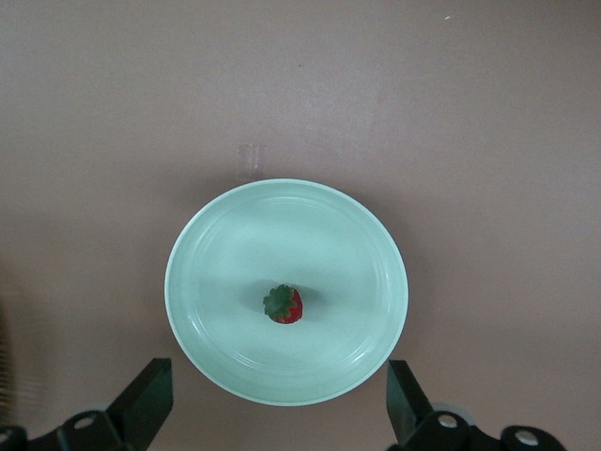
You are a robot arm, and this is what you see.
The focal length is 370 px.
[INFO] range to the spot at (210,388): 13.5 inches.
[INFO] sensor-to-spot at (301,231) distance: 11.8 inches.
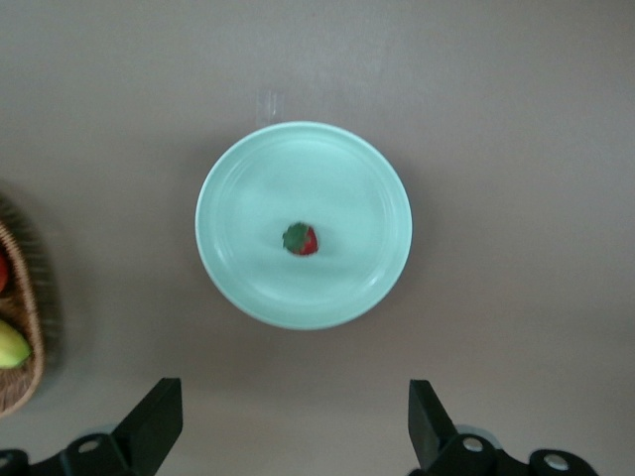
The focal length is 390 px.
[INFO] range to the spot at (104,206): 14.5 inches.
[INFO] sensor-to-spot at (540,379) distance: 17.2 inches.
